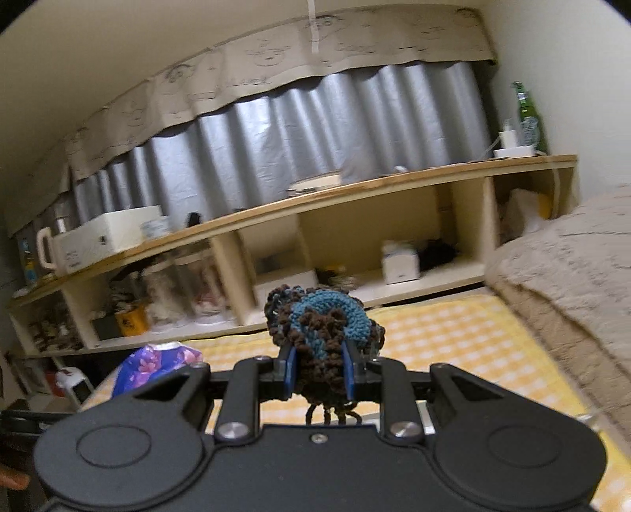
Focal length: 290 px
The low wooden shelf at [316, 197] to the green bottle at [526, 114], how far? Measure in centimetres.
75.3
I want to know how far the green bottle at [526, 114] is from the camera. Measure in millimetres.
669
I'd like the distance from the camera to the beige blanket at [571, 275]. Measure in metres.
0.352
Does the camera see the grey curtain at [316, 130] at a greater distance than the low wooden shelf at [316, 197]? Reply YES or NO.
YES.
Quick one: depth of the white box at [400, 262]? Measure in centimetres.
77.1
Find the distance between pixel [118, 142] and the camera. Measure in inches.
35.3
